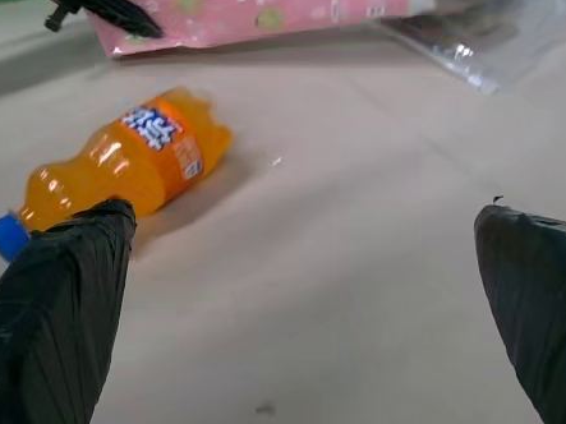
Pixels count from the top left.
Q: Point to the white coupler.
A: I can't spot any white coupler.
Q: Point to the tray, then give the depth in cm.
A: The camera can't see the tray from here.
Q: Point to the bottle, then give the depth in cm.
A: (124,165), 28 cm
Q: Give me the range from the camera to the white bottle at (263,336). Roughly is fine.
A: There isn't a white bottle in this view.
